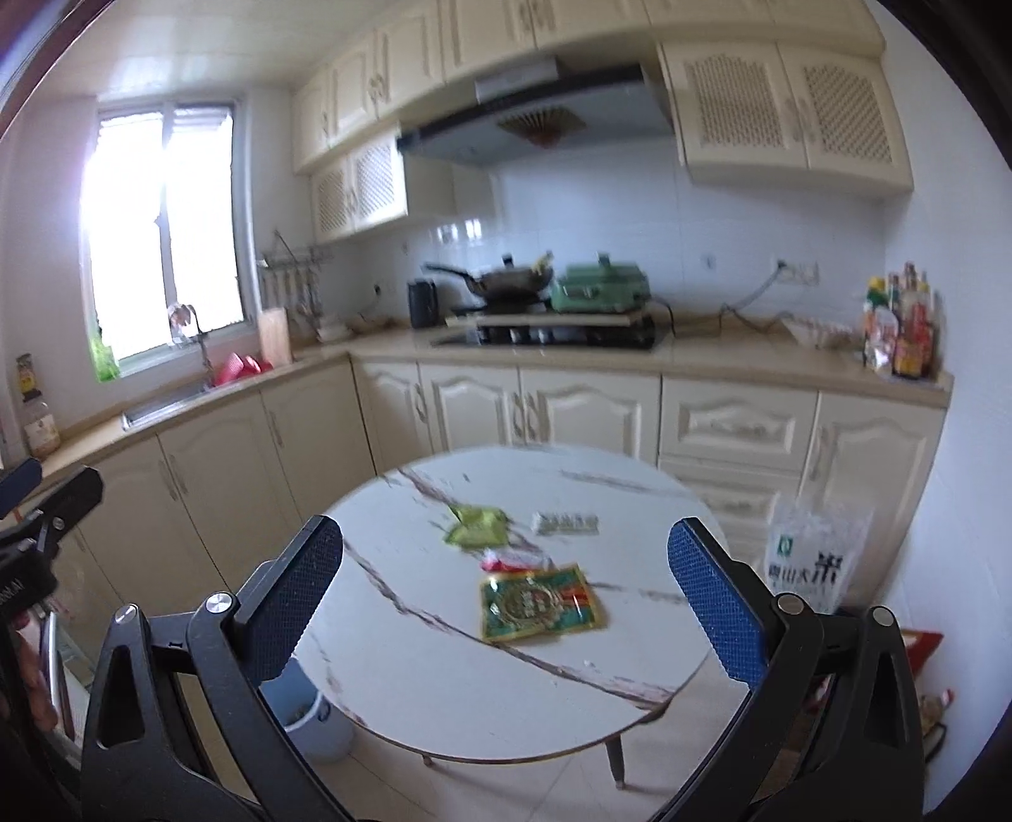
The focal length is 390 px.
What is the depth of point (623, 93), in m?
0.801
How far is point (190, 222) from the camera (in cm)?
138.0
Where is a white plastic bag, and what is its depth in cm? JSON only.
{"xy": [813, 556], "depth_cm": 71.9}
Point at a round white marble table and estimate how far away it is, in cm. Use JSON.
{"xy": [443, 695], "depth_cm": 28.1}
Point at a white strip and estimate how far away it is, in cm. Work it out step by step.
Position in the image: (564, 523)
Endpoints: (534, 523), (599, 525)
Span in the image = √((599 - 534)² + (525 - 523)²) = 65 px
Physical span ≈ 9.0 cm
Distance from the camera = focal length × physical span / span in the image = 390 × 9.0 / 65 = 54.0 cm
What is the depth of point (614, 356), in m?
0.996
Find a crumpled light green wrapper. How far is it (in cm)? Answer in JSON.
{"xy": [477, 525], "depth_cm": 52.0}
